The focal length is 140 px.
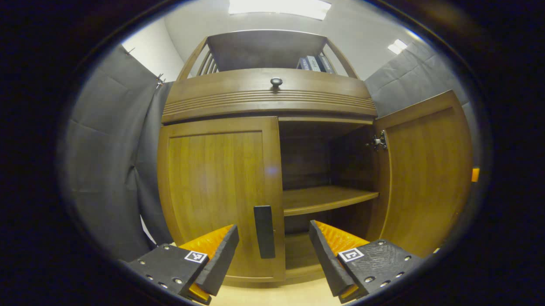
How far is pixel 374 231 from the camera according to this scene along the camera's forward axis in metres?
0.279

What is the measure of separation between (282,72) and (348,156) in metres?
0.415

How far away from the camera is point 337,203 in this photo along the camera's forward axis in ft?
1.083

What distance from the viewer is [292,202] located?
389 millimetres

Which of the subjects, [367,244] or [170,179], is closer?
[367,244]

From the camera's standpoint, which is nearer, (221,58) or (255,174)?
(255,174)

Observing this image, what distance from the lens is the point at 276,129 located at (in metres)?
0.268

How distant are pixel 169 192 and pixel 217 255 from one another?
250 millimetres

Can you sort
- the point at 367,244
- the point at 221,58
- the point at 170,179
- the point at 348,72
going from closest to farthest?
1. the point at 367,244
2. the point at 170,179
3. the point at 348,72
4. the point at 221,58

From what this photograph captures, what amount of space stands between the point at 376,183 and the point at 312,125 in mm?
273

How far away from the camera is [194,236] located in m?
0.234

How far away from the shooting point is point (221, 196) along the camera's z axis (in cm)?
24.8

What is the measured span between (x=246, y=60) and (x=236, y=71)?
52.5 cm

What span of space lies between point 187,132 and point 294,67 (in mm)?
800

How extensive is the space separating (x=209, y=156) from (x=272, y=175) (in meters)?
0.130

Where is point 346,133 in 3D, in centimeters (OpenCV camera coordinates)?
(27.0, -8.2, 45.9)

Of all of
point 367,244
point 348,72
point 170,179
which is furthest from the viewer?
point 348,72

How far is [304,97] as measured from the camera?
0.937ft

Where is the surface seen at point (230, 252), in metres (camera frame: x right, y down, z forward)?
(-0.040, 0.109, 0.097)

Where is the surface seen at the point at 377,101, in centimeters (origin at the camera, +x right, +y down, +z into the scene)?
(31.0, -17.5, 30.0)

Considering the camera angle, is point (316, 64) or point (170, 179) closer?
point (170, 179)

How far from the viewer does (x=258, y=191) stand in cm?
25.5

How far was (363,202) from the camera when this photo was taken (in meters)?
0.379
